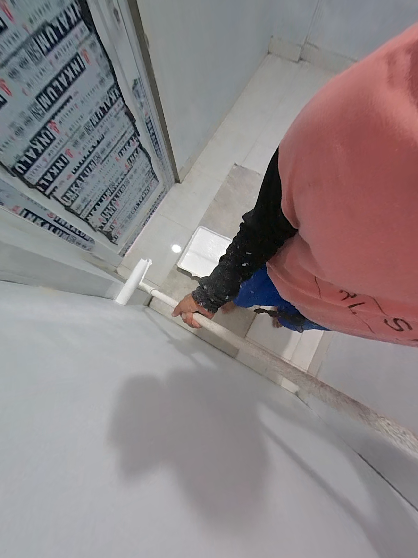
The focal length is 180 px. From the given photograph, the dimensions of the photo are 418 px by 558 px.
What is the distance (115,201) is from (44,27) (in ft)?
1.98

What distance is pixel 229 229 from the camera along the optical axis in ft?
4.52

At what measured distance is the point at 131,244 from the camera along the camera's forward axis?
137.6cm

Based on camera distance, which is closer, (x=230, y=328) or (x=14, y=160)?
(x=14, y=160)

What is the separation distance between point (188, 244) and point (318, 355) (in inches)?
45.77

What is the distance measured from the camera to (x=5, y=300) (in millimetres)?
335

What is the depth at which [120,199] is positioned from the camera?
109.0 centimetres

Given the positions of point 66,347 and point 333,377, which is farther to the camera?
point 333,377

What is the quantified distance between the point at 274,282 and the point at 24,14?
0.97 metres

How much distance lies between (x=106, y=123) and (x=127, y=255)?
78.2 centimetres

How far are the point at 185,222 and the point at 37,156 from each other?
101.2cm

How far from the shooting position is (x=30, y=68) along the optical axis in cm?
54.8

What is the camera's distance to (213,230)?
1372mm

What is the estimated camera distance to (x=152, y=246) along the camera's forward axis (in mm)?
1508

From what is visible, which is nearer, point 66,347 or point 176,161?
point 66,347

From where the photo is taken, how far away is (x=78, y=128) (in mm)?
723

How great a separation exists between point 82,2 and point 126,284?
36.58 inches

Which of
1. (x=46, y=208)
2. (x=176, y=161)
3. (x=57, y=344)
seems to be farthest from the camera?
(x=176, y=161)

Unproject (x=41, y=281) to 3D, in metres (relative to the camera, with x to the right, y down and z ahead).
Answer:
(-0.450, 0.006, 0.493)

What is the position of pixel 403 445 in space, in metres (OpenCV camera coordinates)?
(0.185, 0.158, 0.175)

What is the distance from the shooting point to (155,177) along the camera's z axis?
1250mm

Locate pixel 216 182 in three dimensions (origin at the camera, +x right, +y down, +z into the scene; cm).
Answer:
(6.0, -77.8, 148.1)

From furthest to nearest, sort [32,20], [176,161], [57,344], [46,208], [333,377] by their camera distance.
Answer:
[176,161] → [333,377] → [46,208] → [32,20] → [57,344]
